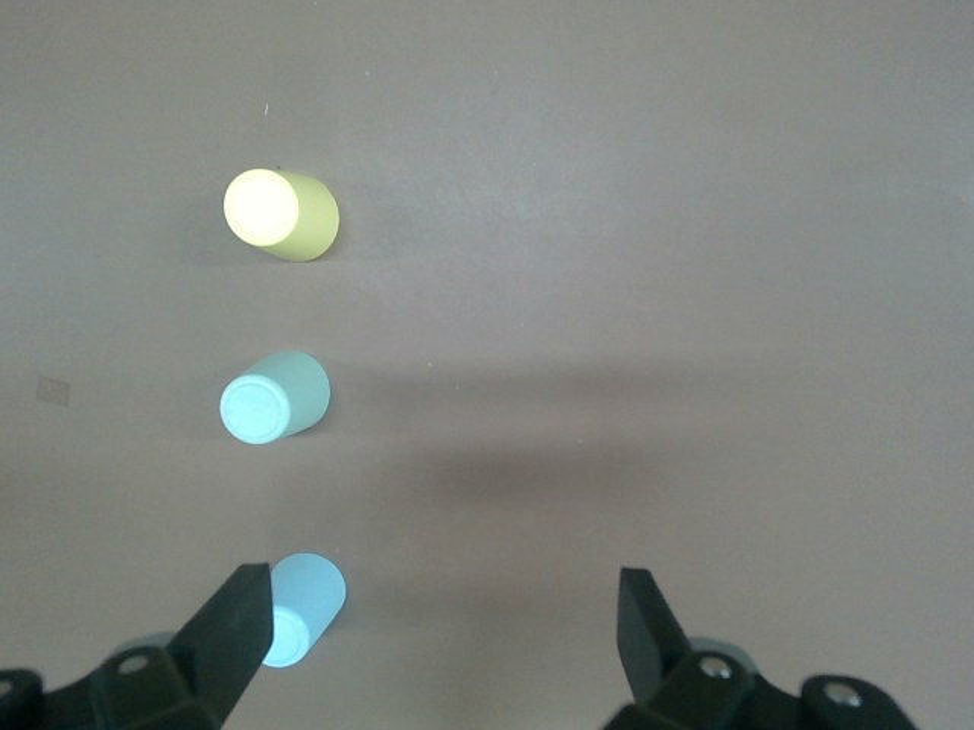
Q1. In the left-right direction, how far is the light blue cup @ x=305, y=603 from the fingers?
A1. 148 mm left

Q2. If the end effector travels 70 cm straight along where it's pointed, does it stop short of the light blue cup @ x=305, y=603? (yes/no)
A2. no

